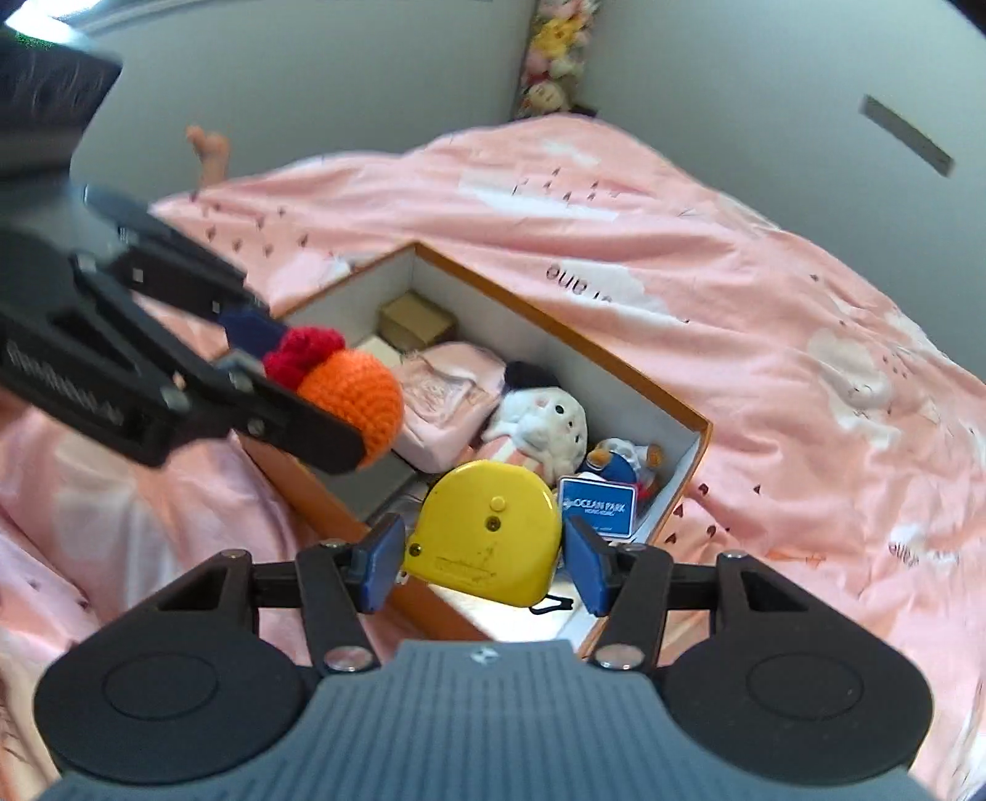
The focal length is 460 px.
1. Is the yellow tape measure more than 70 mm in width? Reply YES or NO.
NO
